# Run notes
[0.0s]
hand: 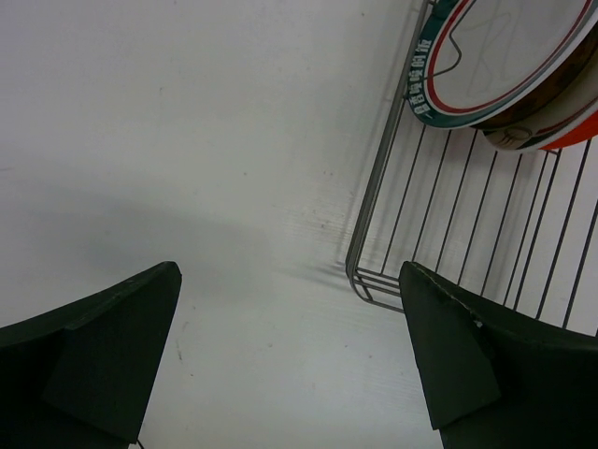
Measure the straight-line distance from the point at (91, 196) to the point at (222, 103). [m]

Measured in 3D, the distance from the point at (91, 196) to the point at (222, 103) is 0.165 m.

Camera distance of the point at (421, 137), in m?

The distance from the camera to the point at (421, 137) comes out to 0.407 m.

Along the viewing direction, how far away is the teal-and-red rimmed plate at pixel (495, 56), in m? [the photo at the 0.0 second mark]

Measured from the camera, the teal-and-red rimmed plate at pixel (495, 56) is 0.306 m away.

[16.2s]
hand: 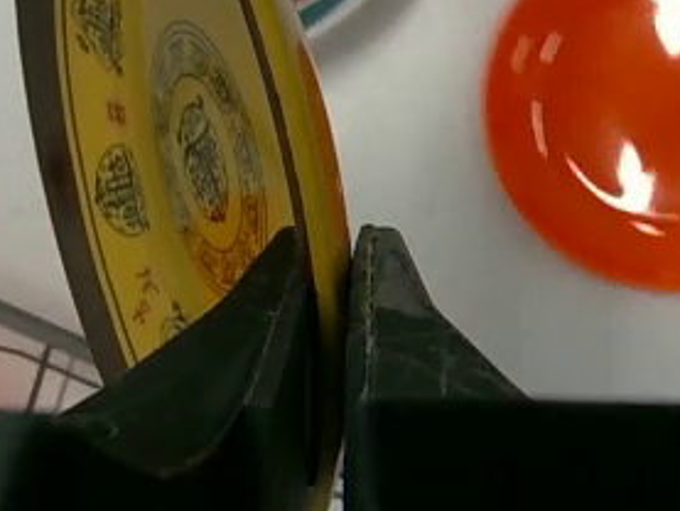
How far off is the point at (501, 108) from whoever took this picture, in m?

The depth of the point at (501, 108) is 0.397 m.

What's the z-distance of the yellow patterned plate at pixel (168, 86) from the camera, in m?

The picture puts the yellow patterned plate at pixel (168, 86) at a depth of 0.192 m.

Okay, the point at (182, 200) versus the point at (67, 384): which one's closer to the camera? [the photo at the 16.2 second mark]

Measured from the camera, the closer of the point at (182, 200) and the point at (67, 384) is the point at (182, 200).

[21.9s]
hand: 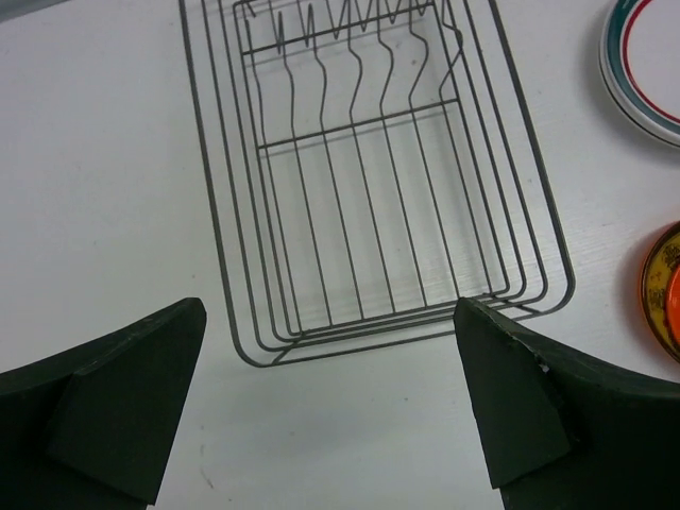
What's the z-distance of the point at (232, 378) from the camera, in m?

The distance from the camera to the point at (232, 378) is 0.411 m.

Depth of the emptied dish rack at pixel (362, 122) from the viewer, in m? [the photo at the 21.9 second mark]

In camera coordinates, the emptied dish rack at pixel (362, 122) has a depth of 0.424 m.

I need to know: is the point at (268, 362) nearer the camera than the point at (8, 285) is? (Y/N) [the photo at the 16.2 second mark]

Y

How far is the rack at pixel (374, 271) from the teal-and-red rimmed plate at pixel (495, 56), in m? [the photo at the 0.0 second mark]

In the real scene, the rack at pixel (374, 271) and the teal-and-red rimmed plate at pixel (495, 56) are separated by 0.234 m, point to point.

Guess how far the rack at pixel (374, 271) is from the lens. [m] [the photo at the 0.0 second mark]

The depth of the rack at pixel (374, 271) is 0.409 m.

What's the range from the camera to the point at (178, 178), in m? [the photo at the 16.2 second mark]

Relative to the camera, the point at (178, 178) sits at a depth of 0.200 m.

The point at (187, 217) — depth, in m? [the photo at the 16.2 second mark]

The picture puts the point at (187, 217) at a depth of 0.200 m.

